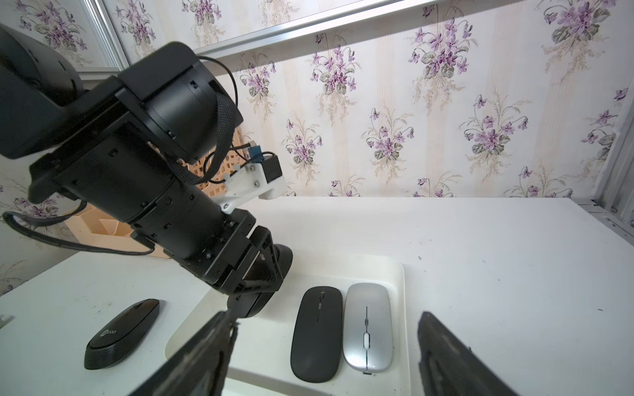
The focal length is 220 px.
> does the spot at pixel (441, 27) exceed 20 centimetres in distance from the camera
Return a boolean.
true
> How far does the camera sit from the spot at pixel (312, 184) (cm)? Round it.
69 centimetres
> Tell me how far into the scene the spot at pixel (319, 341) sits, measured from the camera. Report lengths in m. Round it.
0.26 metres
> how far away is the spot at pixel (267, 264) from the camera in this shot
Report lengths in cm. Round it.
26 centimetres
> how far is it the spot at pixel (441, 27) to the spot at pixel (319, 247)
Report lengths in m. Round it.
0.48 metres
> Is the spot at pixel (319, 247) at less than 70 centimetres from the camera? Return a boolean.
true
